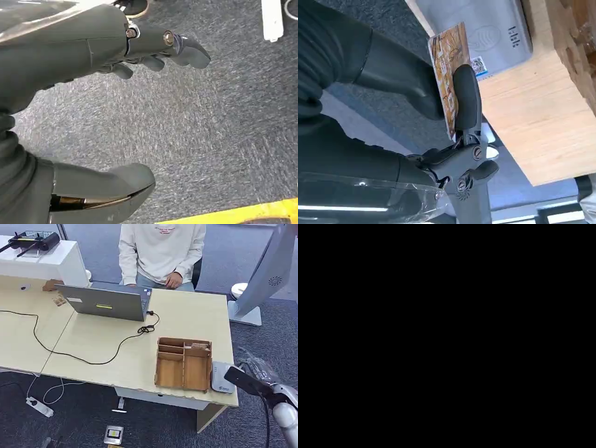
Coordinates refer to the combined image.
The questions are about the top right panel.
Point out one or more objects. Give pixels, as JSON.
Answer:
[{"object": "card", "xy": [447, 70]}]

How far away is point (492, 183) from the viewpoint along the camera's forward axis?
2.390m

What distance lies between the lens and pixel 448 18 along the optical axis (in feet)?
0.615

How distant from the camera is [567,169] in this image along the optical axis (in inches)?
19.11

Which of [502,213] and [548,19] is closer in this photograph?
[548,19]

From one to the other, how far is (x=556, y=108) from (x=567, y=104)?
1.6 centimetres

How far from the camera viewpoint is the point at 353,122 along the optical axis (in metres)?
1.552

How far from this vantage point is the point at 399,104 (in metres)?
1.398

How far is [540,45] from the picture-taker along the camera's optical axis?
235mm

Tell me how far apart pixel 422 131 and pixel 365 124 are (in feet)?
1.399

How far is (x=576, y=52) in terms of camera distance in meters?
0.135

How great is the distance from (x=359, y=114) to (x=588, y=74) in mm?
1526

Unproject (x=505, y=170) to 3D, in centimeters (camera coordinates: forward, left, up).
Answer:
(213.6, -63.7, -63.5)

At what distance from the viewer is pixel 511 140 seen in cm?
38.9

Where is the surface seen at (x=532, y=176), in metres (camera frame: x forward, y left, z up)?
(0.514, -0.228, -0.171)

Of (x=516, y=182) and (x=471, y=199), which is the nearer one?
(x=471, y=199)

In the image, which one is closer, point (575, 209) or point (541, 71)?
point (541, 71)

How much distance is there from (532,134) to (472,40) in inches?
9.73
